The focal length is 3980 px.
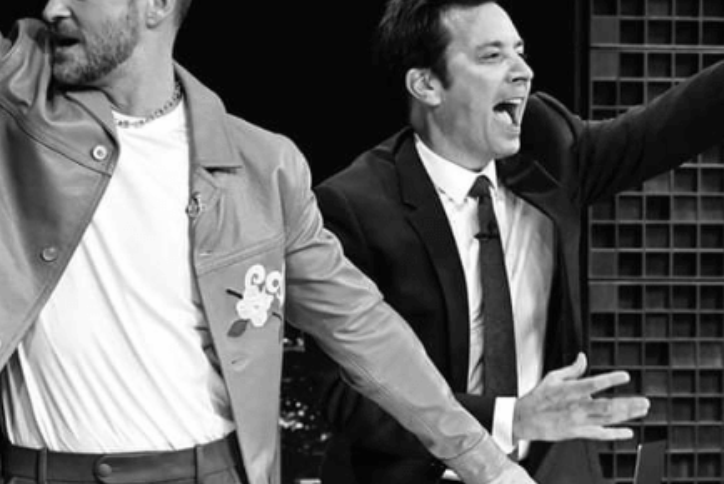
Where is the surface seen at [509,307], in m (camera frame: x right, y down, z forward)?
(0.25, 0.11, 6.62)

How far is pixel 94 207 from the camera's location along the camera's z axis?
5.39m

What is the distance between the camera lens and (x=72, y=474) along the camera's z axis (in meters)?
5.32

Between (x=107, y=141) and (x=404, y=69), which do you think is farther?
(x=404, y=69)

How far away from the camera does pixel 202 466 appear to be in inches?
214

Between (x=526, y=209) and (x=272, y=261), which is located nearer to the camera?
(x=272, y=261)

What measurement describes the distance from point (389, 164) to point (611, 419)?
89 cm

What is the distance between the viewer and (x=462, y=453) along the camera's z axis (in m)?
5.97

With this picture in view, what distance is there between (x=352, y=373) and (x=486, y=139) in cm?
96

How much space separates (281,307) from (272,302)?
5cm

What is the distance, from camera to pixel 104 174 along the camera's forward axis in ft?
17.8

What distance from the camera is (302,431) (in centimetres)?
970

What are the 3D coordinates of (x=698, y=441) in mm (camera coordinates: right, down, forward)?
(737, 437, 8762)

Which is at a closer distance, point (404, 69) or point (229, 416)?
point (229, 416)

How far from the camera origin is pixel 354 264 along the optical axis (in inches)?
264

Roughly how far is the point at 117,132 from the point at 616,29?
3.32 meters

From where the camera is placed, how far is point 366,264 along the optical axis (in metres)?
6.68

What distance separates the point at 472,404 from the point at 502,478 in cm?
27

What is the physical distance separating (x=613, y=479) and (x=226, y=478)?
330 centimetres

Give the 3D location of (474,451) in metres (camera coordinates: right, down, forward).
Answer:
(0.17, 0.31, 5.99)

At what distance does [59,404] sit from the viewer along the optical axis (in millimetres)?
5366
